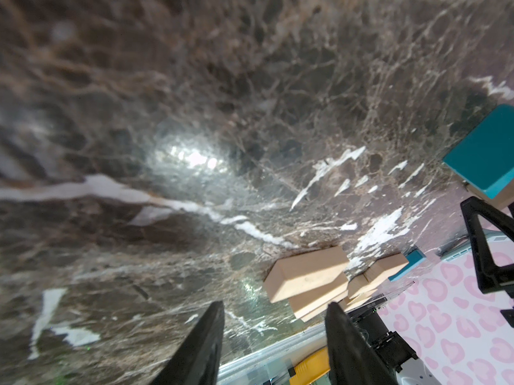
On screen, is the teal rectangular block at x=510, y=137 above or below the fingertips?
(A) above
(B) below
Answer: A
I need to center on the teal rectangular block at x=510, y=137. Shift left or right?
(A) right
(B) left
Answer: A
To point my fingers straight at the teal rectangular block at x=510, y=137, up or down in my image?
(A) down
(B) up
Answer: B
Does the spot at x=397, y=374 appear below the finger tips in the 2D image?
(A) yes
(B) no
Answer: A
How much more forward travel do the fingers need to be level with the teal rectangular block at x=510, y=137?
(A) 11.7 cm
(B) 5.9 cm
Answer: B
